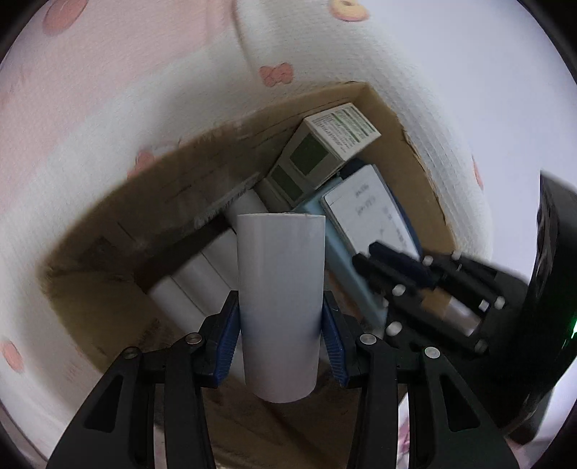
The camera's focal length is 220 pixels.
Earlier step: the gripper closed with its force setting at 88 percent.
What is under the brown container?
Pale patterned fabric
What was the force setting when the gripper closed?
The force setting was 88 percent.
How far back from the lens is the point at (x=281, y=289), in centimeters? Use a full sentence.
The camera's distance to the point at (x=281, y=289) comes out to 9.5 centimetres.
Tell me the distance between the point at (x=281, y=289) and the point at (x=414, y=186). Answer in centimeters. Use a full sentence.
The actual distance between the point at (x=281, y=289) and the point at (x=414, y=186) is close to 20.7 centimetres.
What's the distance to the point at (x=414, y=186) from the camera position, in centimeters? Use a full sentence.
The distance from the camera to the point at (x=414, y=186) is 21.5 centimetres.
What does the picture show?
A black gripper holds a white cylindrical object over an open brown container with white tubes and small boxes inside, on pale patterned fabric.
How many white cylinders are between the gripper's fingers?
There is one white cylinder between the gripper's fingers.
